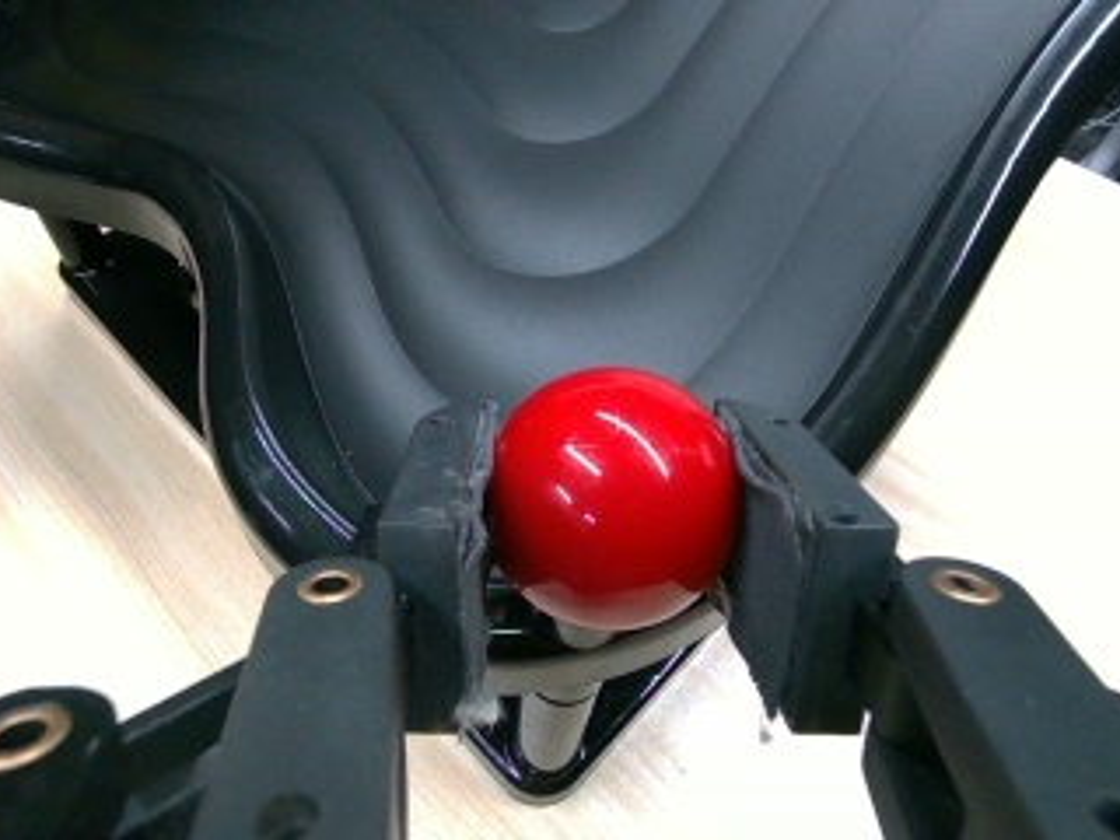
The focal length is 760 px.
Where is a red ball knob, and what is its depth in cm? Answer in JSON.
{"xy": [614, 488], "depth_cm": 8.4}
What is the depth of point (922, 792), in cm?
6.5
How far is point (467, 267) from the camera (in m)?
0.173
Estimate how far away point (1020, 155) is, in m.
0.121
